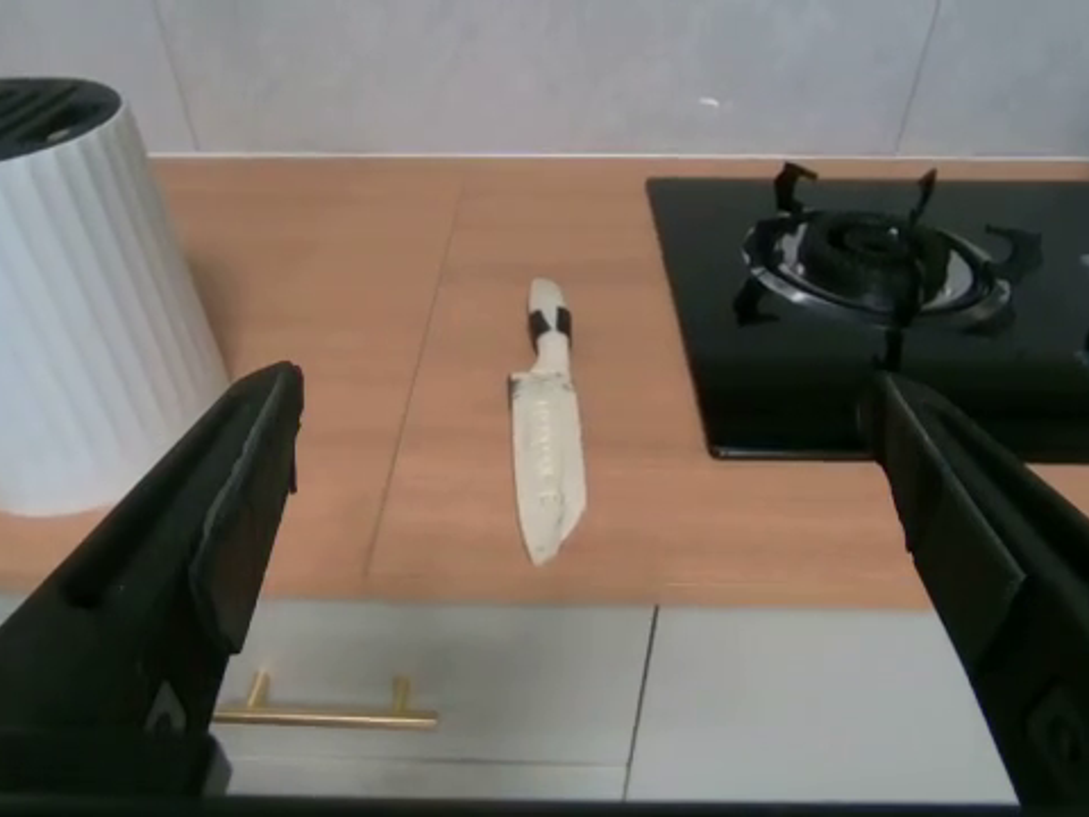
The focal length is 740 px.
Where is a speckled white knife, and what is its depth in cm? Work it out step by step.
Pixel: (547, 445)
Edge pixels: (512, 423), (580, 418)
Span in pixels = √((580 - 512)² + (423 - 418)²) = 68 px
True span ≈ 4.2 cm
Depth = focal length × true span / span in pixels = 740 × 4.2 / 68 = 45.7 cm
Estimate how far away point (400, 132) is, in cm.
83.7
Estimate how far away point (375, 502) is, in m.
0.418
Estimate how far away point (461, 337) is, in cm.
54.9
